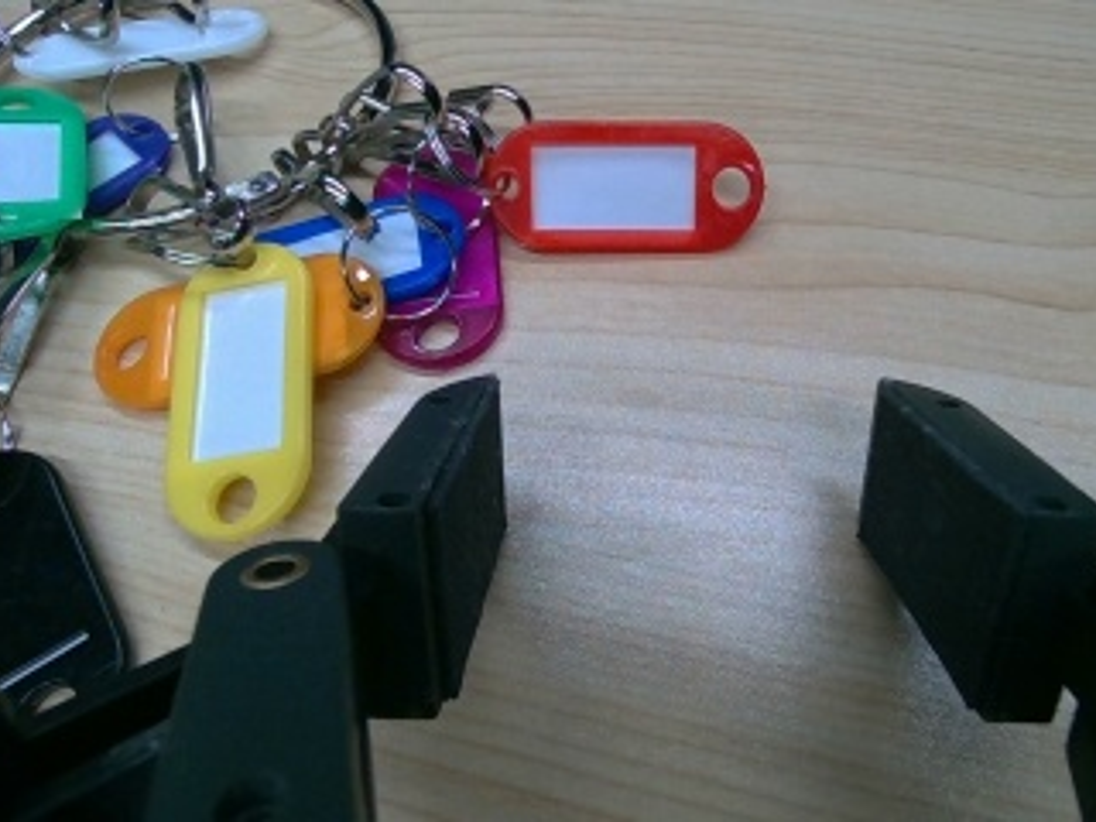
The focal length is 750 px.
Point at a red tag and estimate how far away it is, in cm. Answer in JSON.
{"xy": [614, 186], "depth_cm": 13.0}
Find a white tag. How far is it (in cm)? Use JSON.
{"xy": [63, 59], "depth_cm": 14.6}
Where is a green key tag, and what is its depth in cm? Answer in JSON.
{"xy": [8, 142], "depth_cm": 13.3}
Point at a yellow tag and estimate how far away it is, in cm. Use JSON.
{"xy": [241, 426], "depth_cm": 10.7}
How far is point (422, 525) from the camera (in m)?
0.068
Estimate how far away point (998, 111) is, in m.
0.153
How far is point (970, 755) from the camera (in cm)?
9.7
